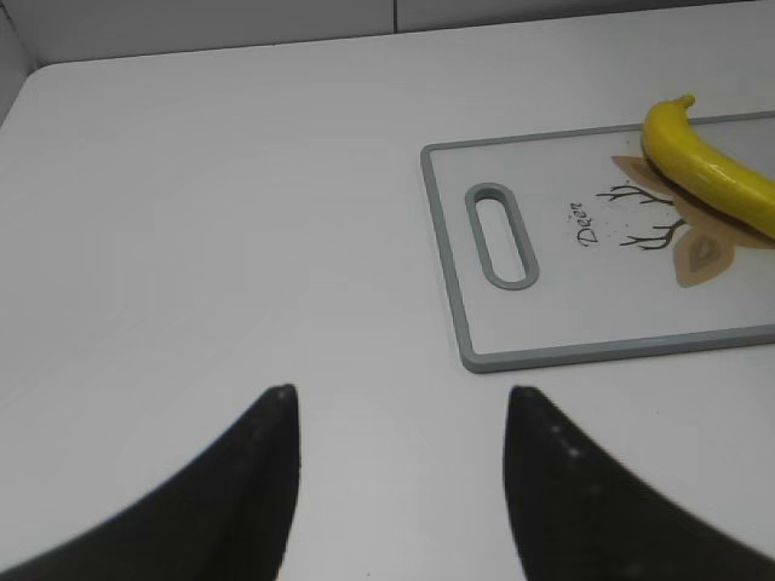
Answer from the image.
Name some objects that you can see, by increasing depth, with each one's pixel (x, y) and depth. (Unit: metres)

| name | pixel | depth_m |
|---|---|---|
| white cutting board | [616, 263] | 0.424 |
| yellow banana | [733, 189] | 0.429 |

